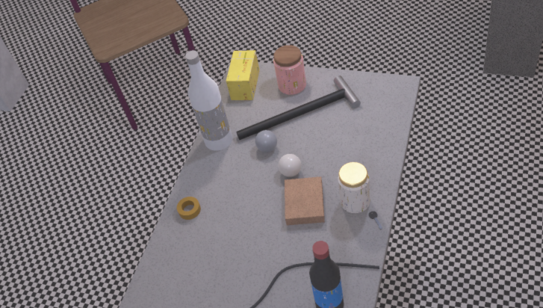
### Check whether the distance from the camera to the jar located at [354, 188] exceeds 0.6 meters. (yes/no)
Yes

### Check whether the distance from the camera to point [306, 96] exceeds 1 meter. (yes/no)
Yes

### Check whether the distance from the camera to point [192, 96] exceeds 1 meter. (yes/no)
Yes

